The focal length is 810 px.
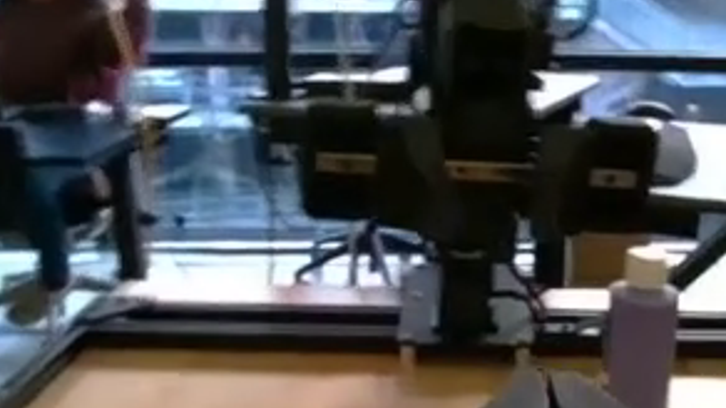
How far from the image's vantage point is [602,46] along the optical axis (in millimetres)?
3223

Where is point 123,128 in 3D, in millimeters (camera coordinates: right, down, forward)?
(-654, -205, 2349)

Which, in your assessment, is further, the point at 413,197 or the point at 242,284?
the point at 242,284

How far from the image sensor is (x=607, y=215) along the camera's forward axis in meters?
0.431

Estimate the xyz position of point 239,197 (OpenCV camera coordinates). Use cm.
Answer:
(-50.9, -2.0, 352.1)

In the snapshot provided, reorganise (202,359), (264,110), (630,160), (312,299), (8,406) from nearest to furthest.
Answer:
1. (630,160)
2. (8,406)
3. (202,359)
4. (312,299)
5. (264,110)

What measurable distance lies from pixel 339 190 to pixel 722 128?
1188 mm

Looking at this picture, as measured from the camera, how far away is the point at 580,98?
59.87 inches

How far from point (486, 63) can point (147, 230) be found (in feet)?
6.876

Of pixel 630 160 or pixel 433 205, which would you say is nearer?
pixel 433 205

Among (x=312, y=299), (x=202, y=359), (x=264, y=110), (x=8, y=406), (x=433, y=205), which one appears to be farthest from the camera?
(x=264, y=110)

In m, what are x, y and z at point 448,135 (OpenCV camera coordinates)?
(0.046, -0.035, 0.425)

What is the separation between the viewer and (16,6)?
2673 millimetres

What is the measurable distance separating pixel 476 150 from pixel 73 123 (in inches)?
83.16

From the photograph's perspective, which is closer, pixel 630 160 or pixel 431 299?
pixel 630 160

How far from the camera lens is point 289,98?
4.488ft

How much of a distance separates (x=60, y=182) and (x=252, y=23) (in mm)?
1214

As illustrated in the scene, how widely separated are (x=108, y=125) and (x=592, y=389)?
236.3 centimetres

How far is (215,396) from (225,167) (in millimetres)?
2865

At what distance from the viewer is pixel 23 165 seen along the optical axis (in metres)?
2.034

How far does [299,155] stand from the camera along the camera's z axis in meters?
0.428

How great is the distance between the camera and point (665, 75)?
3.209m

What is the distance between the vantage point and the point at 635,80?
3234 mm
